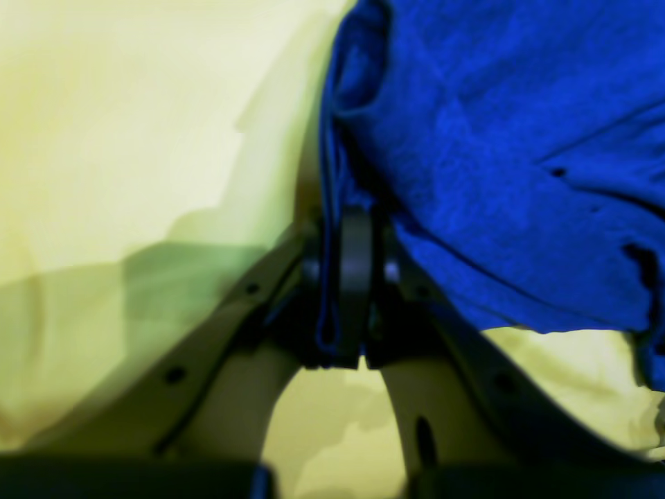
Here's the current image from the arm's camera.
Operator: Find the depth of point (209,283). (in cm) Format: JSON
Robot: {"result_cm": 12.6}
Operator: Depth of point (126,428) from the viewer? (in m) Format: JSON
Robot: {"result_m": 0.053}
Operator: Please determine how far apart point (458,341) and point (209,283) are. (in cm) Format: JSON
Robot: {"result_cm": 8.5}
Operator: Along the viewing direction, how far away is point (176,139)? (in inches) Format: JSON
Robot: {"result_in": 4.4}
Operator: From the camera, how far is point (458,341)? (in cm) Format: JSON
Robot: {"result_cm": 7.0}
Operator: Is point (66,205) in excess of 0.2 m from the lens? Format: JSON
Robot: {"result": false}
